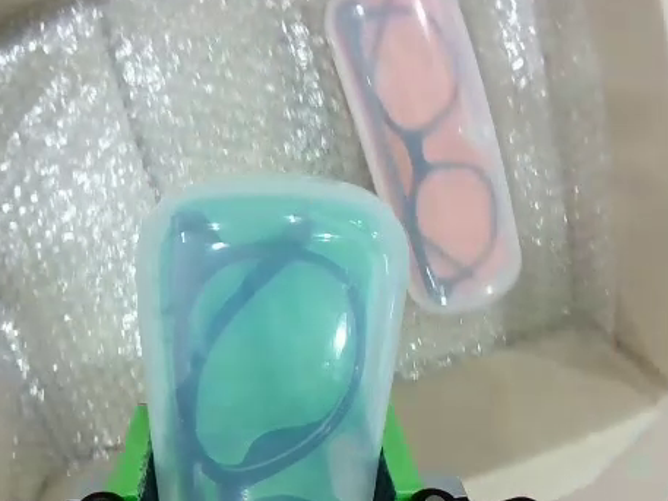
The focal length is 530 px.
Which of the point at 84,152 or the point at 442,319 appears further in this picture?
the point at 442,319

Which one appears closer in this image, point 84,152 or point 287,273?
point 287,273

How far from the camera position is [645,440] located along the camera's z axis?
350mm

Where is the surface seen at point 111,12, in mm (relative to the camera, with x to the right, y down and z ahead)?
(-104, -117, 221)

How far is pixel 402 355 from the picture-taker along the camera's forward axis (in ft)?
0.958

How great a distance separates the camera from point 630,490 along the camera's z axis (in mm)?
367

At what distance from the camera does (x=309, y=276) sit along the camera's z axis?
0.120 meters

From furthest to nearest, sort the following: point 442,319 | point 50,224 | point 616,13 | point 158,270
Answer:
point 442,319, point 50,224, point 616,13, point 158,270

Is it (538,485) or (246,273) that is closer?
(246,273)

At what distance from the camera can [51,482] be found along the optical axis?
26.6cm

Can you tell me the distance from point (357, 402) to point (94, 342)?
0.651ft

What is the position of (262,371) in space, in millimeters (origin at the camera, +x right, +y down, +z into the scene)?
(-17, 28, 120)

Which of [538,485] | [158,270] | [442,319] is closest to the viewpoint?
[158,270]

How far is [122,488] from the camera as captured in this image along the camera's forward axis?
104 mm

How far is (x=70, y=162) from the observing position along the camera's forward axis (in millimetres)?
239

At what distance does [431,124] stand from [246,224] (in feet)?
0.472

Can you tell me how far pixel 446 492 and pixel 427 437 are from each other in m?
0.139

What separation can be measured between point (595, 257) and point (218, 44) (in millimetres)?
222

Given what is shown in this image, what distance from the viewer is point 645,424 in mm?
222

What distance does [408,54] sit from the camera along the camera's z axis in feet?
0.744

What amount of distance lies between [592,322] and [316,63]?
20.6cm

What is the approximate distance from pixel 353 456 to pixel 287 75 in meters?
0.181

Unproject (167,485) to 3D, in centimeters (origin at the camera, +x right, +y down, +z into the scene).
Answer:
(-4.2, 5.9, 11.9)
